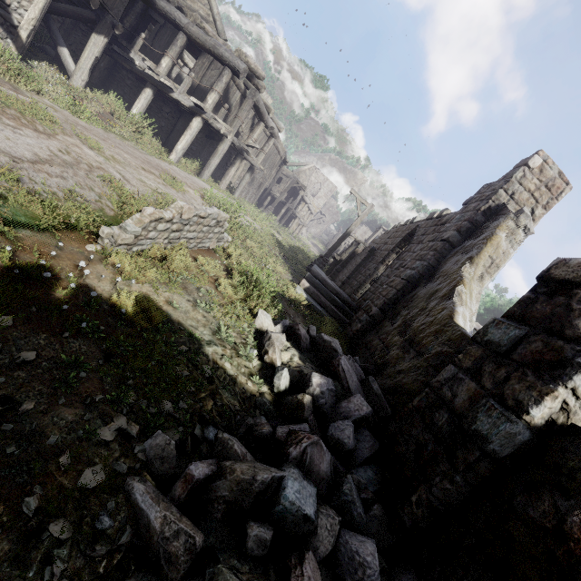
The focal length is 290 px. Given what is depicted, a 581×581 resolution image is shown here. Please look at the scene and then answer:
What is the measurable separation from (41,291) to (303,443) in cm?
298

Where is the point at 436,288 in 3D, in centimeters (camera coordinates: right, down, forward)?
(342, -5, 682)

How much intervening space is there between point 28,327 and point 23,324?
0.15ft

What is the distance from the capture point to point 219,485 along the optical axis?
230cm

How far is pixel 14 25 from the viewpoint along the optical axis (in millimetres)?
7793

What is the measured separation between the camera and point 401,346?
20.0ft

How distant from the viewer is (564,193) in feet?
23.9

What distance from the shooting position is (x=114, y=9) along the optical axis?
31.8 feet

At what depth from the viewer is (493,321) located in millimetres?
3768

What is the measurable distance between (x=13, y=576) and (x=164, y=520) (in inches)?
28.9

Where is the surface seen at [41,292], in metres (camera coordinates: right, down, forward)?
(-2.39, 0.02, 2.78)

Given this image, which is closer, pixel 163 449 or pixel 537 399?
pixel 163 449

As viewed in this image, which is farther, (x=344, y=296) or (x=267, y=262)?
(x=344, y=296)

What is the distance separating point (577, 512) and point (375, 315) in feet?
20.2

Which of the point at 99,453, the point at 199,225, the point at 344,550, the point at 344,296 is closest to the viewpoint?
the point at 99,453

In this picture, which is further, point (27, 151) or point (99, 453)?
point (27, 151)

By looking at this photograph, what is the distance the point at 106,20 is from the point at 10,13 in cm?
307

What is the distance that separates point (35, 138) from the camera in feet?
15.6

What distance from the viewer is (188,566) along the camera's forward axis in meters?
1.80

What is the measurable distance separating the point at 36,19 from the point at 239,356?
11152 mm

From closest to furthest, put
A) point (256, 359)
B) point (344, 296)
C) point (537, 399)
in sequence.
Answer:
point (537, 399) < point (256, 359) < point (344, 296)

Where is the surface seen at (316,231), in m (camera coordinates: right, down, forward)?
(7.04, -15.92, 79.00)

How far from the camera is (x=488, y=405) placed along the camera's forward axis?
2.96 metres
